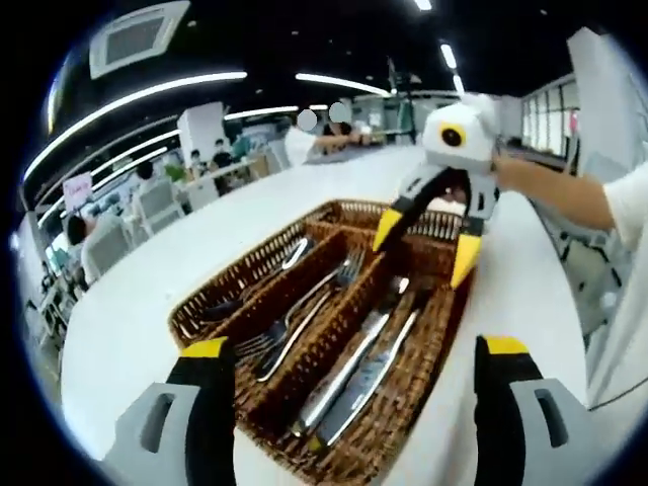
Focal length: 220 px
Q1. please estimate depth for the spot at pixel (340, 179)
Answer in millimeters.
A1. 755mm

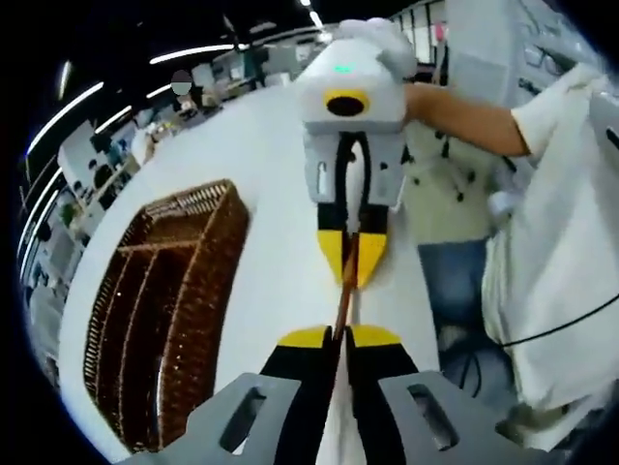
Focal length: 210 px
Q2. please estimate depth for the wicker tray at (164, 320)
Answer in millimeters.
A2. 166mm

